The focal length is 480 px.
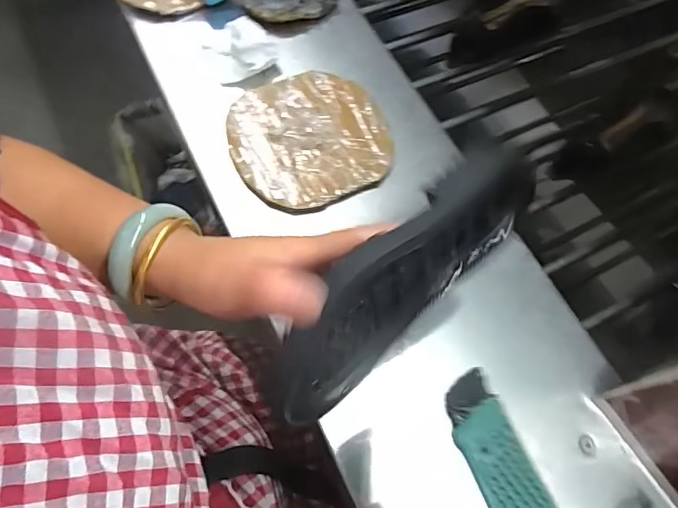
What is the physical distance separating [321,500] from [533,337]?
0.261 metres

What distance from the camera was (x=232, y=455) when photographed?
382mm

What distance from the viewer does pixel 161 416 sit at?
0.247 metres

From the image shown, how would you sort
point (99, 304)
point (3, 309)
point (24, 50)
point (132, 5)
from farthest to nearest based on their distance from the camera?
point (24, 50)
point (132, 5)
point (99, 304)
point (3, 309)

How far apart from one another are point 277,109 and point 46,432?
13.56 inches

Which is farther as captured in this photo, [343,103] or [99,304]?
[343,103]

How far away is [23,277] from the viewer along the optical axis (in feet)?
0.716

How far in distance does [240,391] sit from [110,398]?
0.785 ft

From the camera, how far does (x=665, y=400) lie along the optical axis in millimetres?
336

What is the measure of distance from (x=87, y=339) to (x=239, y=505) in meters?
0.212

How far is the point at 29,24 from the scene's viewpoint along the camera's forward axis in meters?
1.576

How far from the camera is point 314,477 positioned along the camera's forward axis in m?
0.465

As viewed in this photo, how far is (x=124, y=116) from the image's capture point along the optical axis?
900 millimetres

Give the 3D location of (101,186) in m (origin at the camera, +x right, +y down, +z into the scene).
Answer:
(-0.169, -0.048, 0.343)

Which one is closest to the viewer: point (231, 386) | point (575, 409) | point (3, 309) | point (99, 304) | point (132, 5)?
point (3, 309)

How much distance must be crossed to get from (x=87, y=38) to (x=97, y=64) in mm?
86

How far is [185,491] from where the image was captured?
0.818 ft

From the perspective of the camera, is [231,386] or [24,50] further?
[24,50]

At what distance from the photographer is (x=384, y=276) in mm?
259

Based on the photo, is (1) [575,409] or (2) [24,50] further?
(2) [24,50]

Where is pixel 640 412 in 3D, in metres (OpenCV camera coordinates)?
(0.226, 0.118, 0.360)

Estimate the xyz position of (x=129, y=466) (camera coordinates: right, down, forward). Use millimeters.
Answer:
(-98, 100, 226)

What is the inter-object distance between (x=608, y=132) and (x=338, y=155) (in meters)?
0.297
